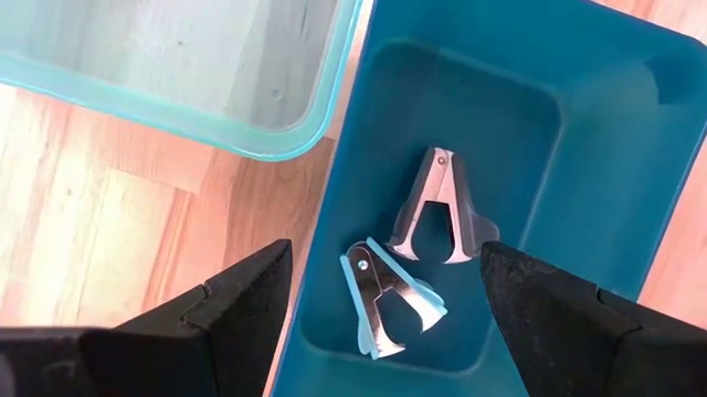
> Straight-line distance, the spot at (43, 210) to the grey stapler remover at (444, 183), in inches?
About 7.6 in.
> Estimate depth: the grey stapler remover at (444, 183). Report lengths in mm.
About 172 mm from the camera.
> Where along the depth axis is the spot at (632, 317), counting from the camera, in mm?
Approximately 63 mm.
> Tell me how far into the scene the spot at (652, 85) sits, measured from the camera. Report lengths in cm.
Around 14.2 cm.
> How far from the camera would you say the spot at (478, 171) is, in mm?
About 191 mm from the camera.
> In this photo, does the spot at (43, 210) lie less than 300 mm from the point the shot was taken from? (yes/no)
Yes.
